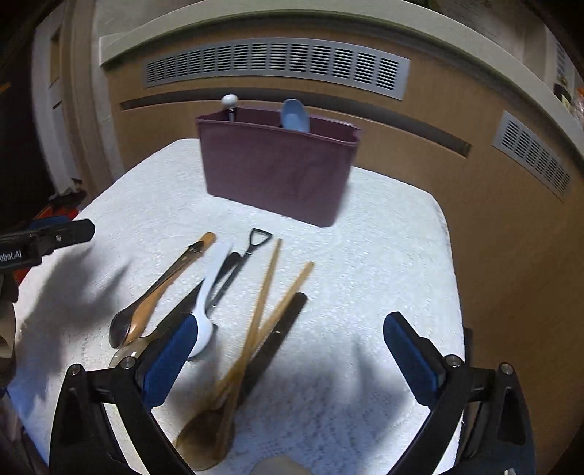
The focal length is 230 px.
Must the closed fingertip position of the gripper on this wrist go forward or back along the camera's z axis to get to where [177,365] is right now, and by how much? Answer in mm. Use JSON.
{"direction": "back", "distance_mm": 51}

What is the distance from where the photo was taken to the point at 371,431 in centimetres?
11.3

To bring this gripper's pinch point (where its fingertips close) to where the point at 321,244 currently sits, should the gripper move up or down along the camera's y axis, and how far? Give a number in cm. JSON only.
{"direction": "up", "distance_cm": 4.0}

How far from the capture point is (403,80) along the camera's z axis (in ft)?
0.833

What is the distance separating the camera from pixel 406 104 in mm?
281

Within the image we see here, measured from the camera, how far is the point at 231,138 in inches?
8.43

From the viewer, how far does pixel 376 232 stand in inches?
10.28

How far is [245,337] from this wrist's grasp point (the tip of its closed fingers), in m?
0.058

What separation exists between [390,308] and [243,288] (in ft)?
0.445

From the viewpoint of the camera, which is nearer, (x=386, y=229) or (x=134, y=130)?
(x=386, y=229)

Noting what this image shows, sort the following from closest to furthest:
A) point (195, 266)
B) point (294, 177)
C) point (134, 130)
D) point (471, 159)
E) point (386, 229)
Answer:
1. point (195, 266)
2. point (294, 177)
3. point (386, 229)
4. point (471, 159)
5. point (134, 130)

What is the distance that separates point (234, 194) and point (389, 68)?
1.049 ft

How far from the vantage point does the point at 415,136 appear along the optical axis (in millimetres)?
313

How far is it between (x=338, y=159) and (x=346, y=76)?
225 mm

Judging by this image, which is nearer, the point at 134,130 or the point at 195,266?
the point at 195,266

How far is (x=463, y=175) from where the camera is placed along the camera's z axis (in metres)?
0.315

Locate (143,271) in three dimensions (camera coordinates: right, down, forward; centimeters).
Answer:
(-14.8, 2.4, 19.0)

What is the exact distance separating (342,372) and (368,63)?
0.412 metres

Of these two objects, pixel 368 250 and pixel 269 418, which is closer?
pixel 269 418

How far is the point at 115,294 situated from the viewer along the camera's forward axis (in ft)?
0.549

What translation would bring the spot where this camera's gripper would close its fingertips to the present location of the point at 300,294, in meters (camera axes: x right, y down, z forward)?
(0.007, 0.004, 0.060)

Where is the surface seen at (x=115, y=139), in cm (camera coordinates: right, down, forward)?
(-58.1, -36.0, 50.9)

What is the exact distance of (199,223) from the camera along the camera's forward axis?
0.245 meters

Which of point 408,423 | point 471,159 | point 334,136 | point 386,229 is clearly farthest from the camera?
point 471,159

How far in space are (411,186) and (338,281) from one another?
0.921 feet

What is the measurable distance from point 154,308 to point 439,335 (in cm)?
26.2

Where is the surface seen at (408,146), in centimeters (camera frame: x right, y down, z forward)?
(20.9, -17.9, 33.0)
